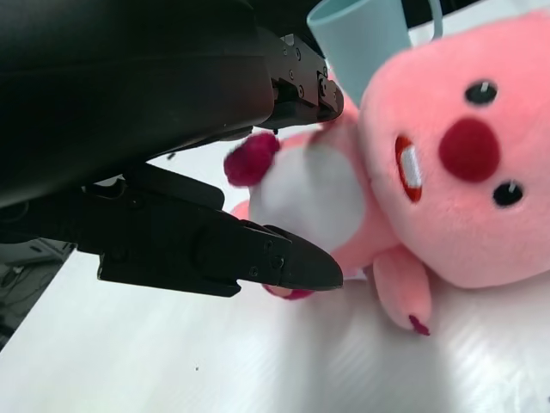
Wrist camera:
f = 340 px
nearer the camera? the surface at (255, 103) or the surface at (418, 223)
The surface at (255, 103).
